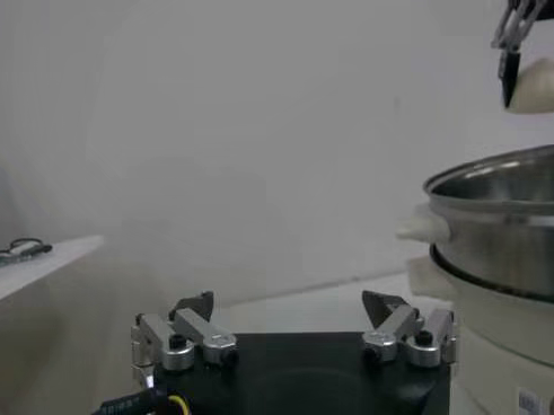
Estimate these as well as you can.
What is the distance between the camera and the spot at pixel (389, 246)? I'd say 737 mm.
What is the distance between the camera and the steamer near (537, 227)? I'd say 255 mm.
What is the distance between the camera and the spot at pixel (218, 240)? I'd say 762 mm.
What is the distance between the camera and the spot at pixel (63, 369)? I'd say 842 mm.
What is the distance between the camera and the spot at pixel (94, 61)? I'd say 720 mm.
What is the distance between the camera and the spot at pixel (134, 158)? I'd say 747 mm.
